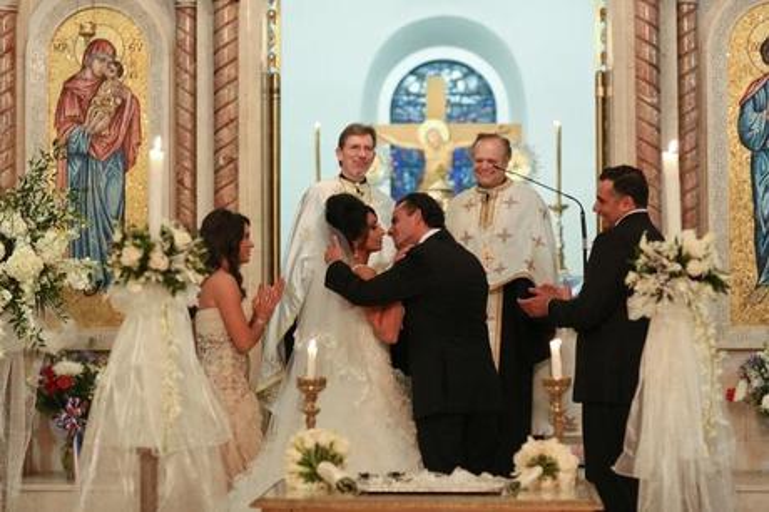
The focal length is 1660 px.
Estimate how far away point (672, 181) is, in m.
6.660
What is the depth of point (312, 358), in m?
6.867
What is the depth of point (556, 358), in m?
6.457
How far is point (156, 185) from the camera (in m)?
6.285
